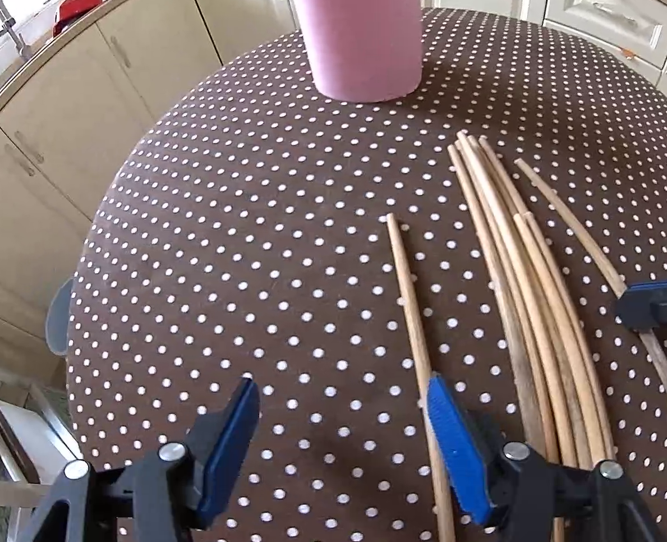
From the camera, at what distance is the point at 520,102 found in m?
0.209

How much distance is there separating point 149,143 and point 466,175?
0.249 meters

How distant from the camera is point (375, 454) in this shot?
126 millimetres

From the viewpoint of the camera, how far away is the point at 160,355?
0.529 feet

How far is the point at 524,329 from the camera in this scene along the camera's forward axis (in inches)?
5.12

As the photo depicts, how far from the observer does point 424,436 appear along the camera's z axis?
12.6 cm

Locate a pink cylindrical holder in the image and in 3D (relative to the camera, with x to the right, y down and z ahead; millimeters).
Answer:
(362, 16), at (15, -149, 161)

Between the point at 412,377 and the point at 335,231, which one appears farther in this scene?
the point at 335,231

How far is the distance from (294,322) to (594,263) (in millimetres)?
158

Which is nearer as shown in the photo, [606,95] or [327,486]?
[327,486]

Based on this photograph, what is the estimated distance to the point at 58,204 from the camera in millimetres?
835

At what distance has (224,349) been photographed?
15.7 cm

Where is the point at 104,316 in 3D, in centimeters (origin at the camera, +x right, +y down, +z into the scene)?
(-14.3, 2.6, 17.9)

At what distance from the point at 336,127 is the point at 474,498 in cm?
21.5

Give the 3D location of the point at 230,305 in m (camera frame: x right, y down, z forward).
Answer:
(-0.052, 0.017, 0.168)

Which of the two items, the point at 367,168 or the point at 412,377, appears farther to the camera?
the point at 367,168

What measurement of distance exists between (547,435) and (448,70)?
0.861ft

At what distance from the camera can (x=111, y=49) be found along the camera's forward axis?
0.798 m
